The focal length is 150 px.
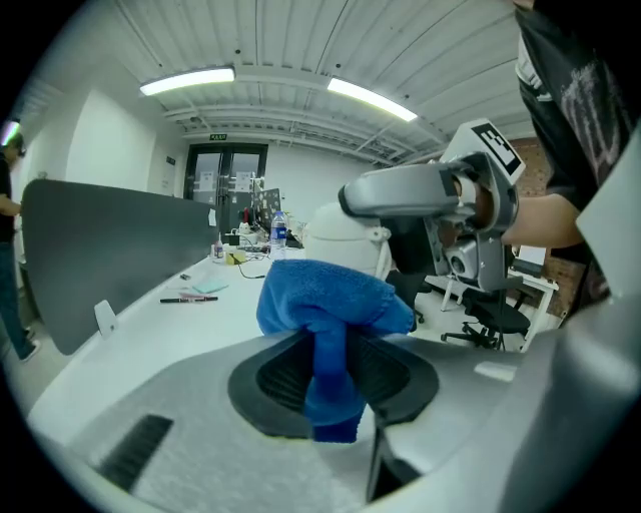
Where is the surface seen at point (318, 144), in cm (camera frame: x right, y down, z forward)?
(-13.2, -237.3, 287.8)

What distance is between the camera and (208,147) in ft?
8.153

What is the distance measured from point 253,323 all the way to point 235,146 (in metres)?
3.973

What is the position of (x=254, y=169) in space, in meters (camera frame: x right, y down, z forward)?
(-1.567, -1.887, 2.968)

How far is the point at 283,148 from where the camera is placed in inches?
116.01

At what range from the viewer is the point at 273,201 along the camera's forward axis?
1.007 meters

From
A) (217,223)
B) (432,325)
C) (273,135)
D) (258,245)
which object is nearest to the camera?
(217,223)

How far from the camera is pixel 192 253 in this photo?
0.485 m

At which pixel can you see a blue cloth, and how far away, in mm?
(332, 312), 91 mm

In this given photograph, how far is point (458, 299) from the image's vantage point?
1924 millimetres

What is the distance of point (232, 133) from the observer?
2.258 meters

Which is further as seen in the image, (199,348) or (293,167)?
(293,167)

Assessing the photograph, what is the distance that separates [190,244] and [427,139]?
12.616 ft

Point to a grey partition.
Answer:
(99, 250)

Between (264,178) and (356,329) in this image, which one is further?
(264,178)

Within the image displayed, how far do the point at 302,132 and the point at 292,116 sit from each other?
28.63 inches

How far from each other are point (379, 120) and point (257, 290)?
10.499 ft

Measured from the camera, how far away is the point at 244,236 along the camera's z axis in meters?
1.048

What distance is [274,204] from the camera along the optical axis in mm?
1010
